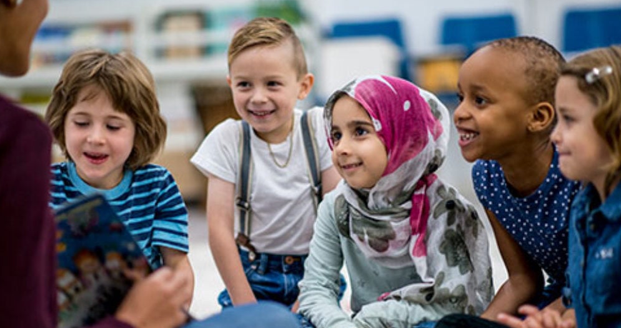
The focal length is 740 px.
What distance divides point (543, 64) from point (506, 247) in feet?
1.18

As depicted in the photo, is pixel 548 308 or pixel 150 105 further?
pixel 150 105

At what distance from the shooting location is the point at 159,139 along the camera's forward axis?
152cm

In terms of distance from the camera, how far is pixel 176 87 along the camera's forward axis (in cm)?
518

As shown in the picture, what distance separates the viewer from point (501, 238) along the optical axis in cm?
144

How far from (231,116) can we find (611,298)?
138 inches

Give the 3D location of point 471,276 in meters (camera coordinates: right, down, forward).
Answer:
(0.30, 0.21, 1.36)

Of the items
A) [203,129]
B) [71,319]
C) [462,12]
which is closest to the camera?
[71,319]

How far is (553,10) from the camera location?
578cm

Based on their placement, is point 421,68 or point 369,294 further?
point 421,68

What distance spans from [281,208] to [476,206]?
2495mm

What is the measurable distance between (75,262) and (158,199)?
56 cm

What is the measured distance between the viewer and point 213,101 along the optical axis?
178 inches

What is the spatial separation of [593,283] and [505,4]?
5.13 metres

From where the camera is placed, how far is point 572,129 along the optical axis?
104 centimetres

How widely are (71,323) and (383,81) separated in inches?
29.4

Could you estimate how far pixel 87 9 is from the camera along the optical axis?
5.95m

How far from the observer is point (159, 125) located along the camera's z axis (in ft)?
4.98

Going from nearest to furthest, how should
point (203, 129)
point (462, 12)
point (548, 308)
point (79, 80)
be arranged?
point (548, 308) → point (79, 80) → point (203, 129) → point (462, 12)

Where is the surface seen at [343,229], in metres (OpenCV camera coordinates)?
(0.07, 0.13, 1.44)

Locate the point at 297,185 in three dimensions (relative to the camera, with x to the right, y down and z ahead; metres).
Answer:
(-0.03, 0.05, 1.73)

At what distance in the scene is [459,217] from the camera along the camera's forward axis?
4.56ft

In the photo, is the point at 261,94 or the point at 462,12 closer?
the point at 261,94
